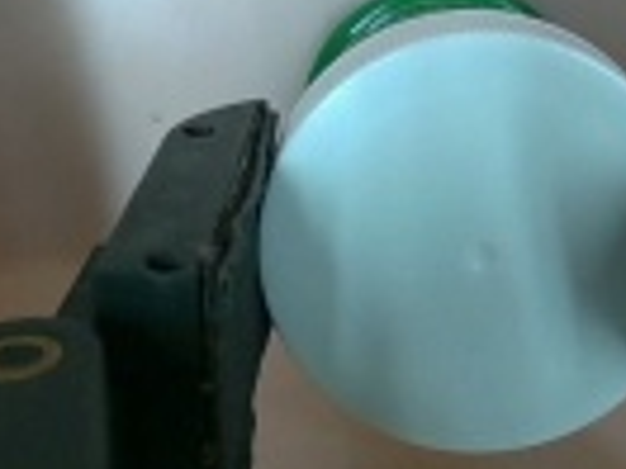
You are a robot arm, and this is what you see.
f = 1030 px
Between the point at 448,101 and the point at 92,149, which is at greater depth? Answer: point at 92,149
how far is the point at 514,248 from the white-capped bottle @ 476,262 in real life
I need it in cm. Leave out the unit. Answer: 0.3
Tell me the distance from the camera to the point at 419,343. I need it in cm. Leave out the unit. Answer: 8.1
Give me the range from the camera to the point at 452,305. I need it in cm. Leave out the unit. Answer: 7.9
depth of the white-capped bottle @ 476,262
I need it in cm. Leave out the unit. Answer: 7.8
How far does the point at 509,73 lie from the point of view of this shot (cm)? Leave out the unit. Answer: 7.4
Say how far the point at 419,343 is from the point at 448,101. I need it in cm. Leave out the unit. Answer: 1.9
